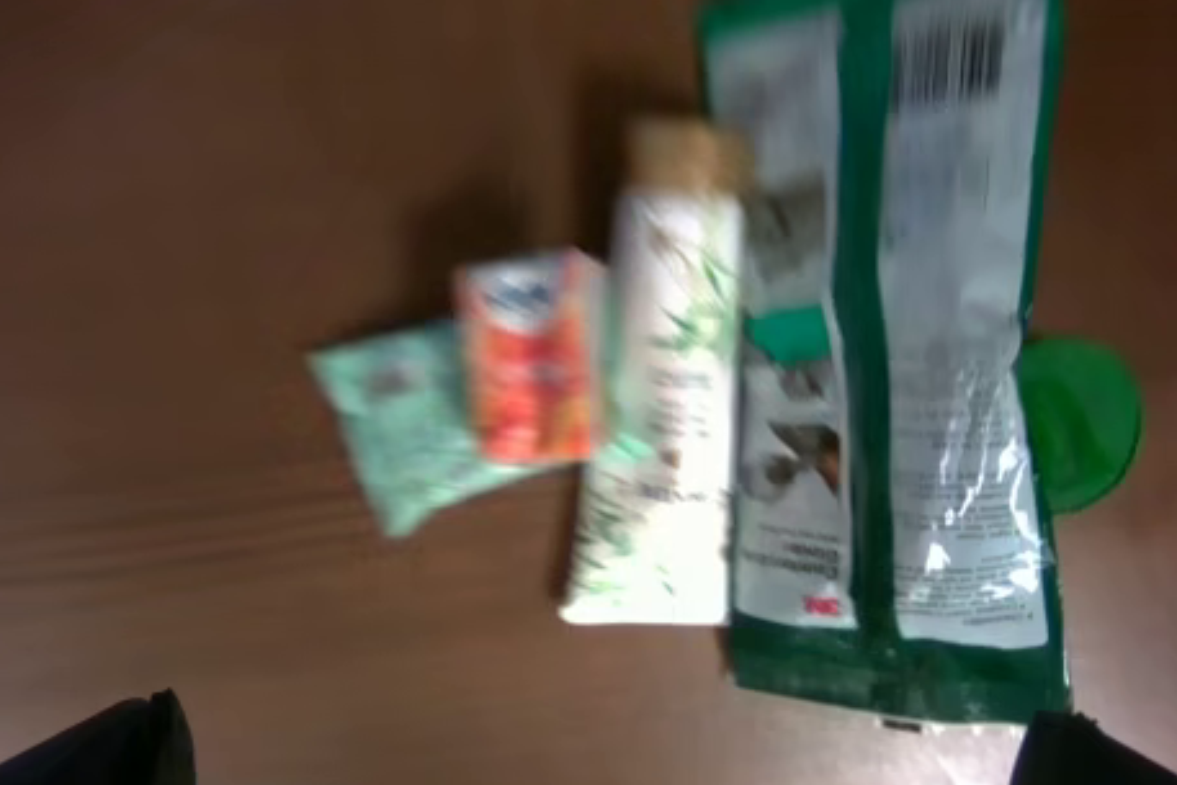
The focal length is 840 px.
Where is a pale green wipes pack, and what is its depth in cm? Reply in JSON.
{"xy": [392, 377], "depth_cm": 33.3}
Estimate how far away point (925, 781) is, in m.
0.403
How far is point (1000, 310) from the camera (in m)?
0.263
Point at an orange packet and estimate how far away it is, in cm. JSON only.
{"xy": [529, 299], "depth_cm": 30.2}
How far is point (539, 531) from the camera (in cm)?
37.6
